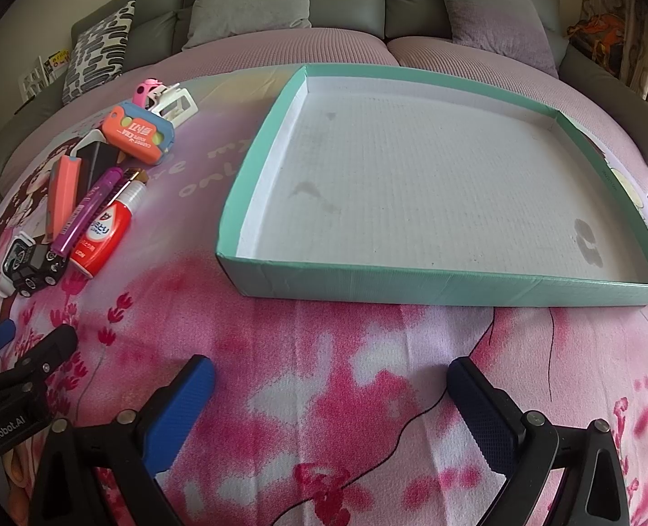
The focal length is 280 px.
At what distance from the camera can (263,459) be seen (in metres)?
0.08

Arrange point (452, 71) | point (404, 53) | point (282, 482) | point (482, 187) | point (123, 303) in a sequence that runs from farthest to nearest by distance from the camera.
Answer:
point (404, 53), point (452, 71), point (482, 187), point (123, 303), point (282, 482)

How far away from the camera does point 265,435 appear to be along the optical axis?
0.09 metres

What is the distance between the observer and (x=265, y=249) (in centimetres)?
13.6

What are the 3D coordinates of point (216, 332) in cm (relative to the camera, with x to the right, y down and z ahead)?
(-4.7, 3.0, 11.3)

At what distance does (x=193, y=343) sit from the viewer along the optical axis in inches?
4.32

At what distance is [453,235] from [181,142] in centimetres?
23.2

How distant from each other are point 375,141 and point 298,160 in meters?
0.06

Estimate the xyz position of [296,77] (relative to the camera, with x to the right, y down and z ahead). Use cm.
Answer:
(-2.5, -16.6, 20.8)

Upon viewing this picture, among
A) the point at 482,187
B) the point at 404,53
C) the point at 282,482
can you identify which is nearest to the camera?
the point at 282,482

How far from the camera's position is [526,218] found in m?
0.14

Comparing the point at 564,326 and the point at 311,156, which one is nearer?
the point at 564,326

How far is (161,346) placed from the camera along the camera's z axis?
0.356 feet

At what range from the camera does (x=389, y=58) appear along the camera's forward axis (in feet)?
1.44

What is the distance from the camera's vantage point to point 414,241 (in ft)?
0.44

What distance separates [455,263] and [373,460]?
0.10m

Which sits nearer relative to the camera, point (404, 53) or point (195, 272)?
point (195, 272)

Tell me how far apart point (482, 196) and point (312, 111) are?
0.508ft

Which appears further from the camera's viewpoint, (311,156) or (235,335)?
(311,156)

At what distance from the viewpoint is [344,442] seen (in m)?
0.09

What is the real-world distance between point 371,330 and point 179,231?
0.12m

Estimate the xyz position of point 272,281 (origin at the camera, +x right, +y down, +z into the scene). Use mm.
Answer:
(-20, 7, 106)

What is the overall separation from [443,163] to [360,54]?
0.39m
